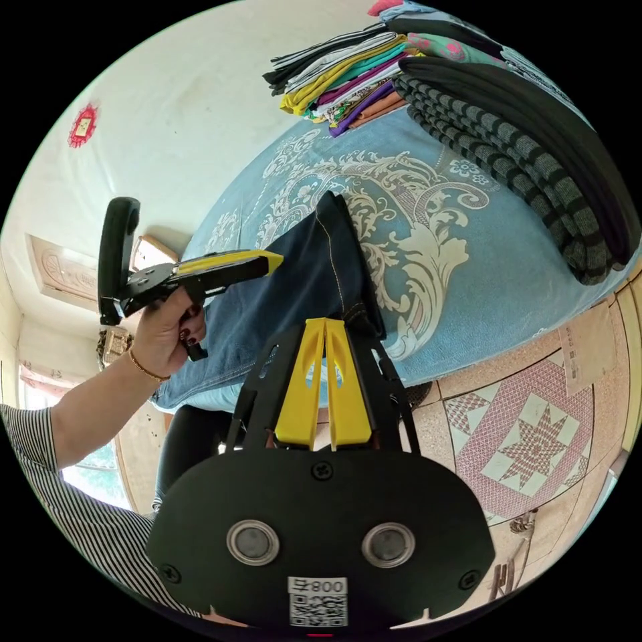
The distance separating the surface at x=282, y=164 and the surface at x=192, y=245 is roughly 75.2 centimeters.
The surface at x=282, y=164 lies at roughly 44.0 centimeters from the camera.
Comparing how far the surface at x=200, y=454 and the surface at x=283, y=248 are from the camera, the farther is the surface at x=200, y=454.
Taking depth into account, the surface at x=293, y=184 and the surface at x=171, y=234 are 110.1 centimeters apart.
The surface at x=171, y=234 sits 89.5 centimeters from the camera.
